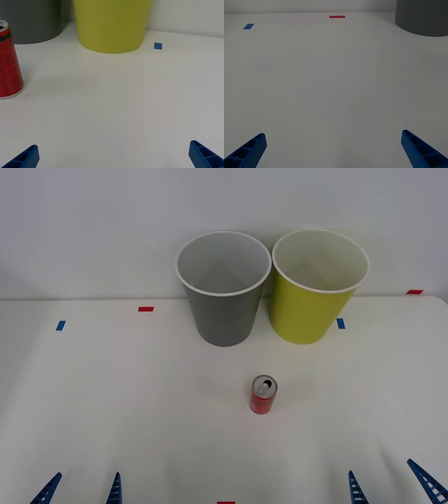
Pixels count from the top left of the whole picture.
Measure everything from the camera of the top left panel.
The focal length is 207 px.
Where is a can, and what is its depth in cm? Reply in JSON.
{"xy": [4, 60], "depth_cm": 27.5}
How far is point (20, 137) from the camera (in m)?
0.250
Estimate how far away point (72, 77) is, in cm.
36.5
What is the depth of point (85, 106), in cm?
30.3
